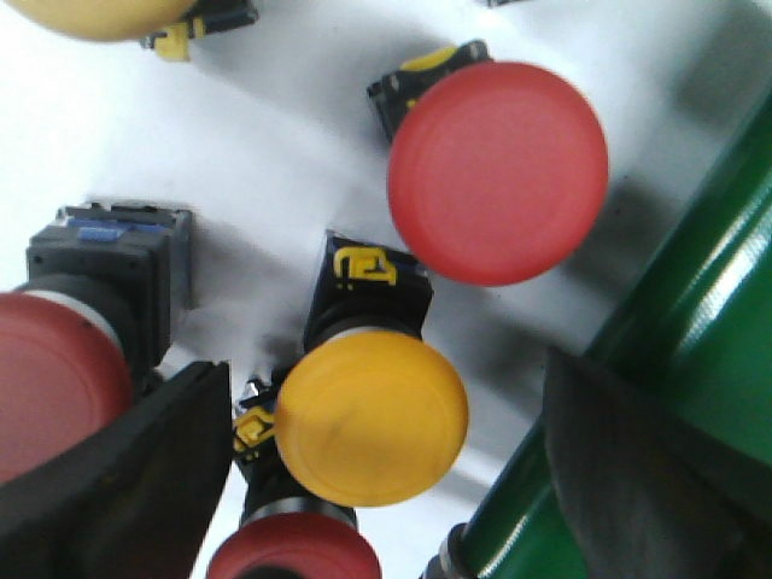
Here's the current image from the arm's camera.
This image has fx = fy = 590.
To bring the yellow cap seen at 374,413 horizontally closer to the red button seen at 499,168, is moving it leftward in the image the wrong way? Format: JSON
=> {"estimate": "yes"}
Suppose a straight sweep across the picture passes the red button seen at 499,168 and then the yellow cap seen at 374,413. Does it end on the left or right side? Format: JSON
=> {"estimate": "left"}
